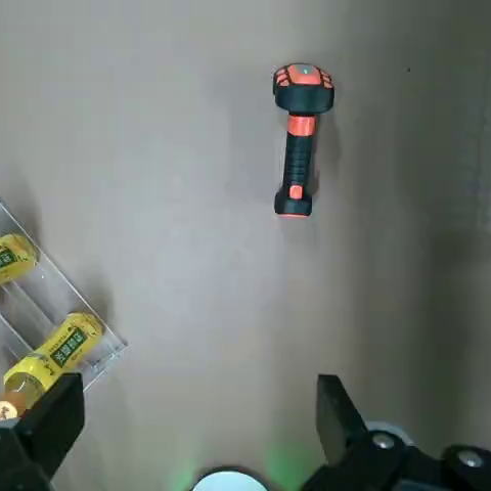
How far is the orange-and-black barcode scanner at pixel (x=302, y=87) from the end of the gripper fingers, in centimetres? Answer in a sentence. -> The Euclidean distance from the gripper fingertips to the orange-and-black barcode scanner at pixel (x=302, y=87) is 38.7 cm.
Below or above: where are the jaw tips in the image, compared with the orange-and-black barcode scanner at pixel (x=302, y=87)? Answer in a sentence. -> The jaw tips appear below the orange-and-black barcode scanner at pixel (x=302, y=87) in the image.
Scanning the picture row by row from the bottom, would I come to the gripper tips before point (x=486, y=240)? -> Yes.
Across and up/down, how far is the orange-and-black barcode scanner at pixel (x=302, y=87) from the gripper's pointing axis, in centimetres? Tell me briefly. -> Go 9.2 cm right and 19.7 cm up.
